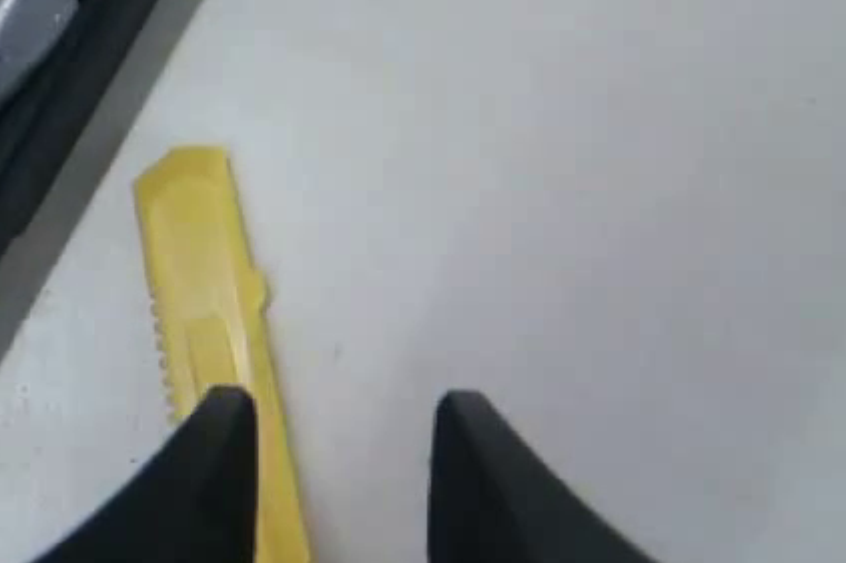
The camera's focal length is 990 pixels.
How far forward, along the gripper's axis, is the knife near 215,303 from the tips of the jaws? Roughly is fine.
Something like 9 cm.
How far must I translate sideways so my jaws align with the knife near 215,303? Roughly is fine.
About 2 cm left.
